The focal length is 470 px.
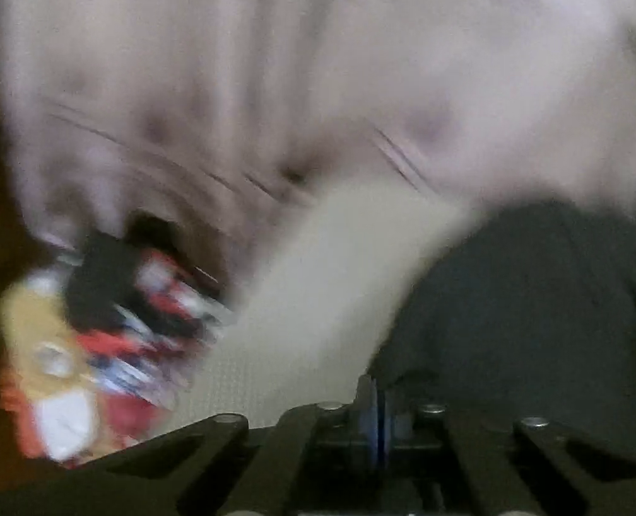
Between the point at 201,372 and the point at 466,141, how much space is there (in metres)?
0.495

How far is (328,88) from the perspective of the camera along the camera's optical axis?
575 mm

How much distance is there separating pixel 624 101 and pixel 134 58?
72.6cm

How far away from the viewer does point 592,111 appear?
560 millimetres

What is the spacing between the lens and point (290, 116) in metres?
0.591

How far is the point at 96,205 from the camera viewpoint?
0.776m

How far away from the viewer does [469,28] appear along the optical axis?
542 millimetres

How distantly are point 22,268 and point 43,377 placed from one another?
0.702ft

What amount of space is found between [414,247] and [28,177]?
2.045ft

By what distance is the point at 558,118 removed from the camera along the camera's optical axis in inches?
22.75

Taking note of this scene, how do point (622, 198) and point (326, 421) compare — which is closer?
point (326, 421)

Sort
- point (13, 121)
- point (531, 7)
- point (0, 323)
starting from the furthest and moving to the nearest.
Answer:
point (0, 323)
point (13, 121)
point (531, 7)

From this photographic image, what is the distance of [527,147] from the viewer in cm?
61.0

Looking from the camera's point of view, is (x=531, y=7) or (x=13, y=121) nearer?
(x=531, y=7)

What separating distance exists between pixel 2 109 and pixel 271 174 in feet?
1.464

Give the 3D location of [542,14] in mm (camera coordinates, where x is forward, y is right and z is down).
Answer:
(514, 286, -332)

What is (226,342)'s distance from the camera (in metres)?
0.324

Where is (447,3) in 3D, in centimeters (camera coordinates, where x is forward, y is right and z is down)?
(52.5, 15.6, -33.0)

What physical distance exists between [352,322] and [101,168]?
1.938 ft

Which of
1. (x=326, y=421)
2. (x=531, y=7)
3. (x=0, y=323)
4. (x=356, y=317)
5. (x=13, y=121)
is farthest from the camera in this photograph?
(x=0, y=323)

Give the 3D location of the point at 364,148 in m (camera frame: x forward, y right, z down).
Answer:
(0.649, 0.063, -0.155)

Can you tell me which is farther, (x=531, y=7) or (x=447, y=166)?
(x=447, y=166)

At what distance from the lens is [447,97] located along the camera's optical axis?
0.599 metres
